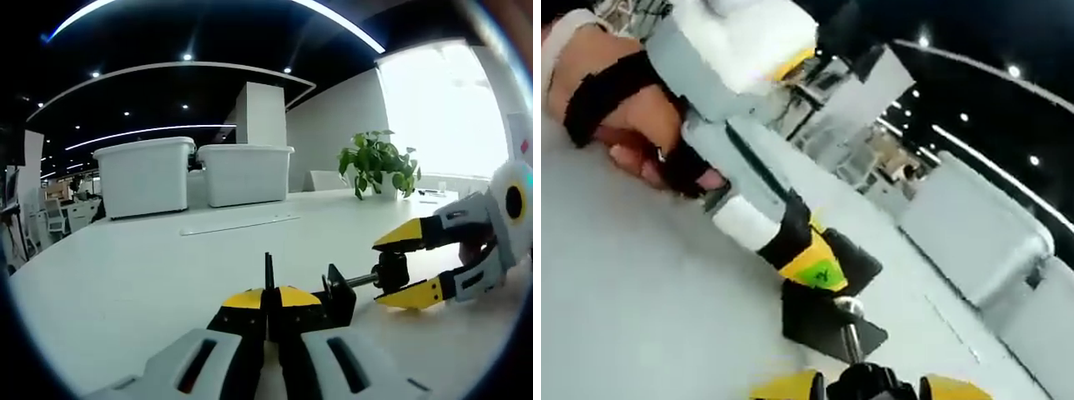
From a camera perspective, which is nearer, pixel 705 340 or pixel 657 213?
pixel 705 340

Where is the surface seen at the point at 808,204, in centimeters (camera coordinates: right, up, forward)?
(0.2, -0.6, 38.7)

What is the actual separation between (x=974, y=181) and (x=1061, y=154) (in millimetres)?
3594

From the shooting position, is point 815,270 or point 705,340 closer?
point 705,340

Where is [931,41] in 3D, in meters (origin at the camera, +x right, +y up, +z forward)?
(1.616, 2.365, 3.459)

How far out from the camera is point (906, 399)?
8.2 centimetres

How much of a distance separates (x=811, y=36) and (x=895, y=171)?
371.9cm

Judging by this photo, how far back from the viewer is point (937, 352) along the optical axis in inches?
9.91

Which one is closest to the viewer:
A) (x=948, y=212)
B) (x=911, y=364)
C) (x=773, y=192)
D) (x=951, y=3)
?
(x=773, y=192)

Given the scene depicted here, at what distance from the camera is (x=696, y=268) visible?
14.3 centimetres

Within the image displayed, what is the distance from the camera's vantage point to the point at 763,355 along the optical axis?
12.3cm

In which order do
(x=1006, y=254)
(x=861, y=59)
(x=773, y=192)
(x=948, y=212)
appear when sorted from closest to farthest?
(x=773, y=192) < (x=1006, y=254) < (x=948, y=212) < (x=861, y=59)

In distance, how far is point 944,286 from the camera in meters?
0.613

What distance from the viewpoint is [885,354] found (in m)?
0.192

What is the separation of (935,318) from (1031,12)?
3065 millimetres

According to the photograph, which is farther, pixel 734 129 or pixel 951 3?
pixel 951 3

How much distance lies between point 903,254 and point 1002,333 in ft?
1.072

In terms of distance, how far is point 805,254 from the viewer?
6.00 inches

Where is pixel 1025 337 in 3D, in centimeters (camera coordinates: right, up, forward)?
(48.5, -31.0, 46.2)

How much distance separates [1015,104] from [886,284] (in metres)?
4.055

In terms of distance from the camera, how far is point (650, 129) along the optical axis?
12.1 centimetres

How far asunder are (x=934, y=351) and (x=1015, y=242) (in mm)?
480

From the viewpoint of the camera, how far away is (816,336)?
0.143m
